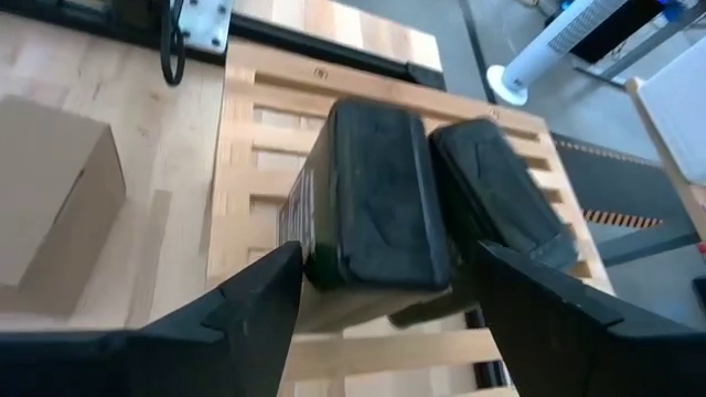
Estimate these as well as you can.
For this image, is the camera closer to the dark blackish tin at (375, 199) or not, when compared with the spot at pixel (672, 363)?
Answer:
Nope
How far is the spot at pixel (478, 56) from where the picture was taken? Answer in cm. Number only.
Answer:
222.1
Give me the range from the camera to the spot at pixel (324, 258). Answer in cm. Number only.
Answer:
9.3
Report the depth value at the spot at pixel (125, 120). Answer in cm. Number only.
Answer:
32.9
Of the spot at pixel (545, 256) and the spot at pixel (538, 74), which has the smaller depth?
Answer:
spot at pixel (545, 256)
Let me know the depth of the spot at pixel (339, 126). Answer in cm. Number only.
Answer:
10.5
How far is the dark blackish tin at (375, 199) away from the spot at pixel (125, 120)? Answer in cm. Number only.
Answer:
32.7
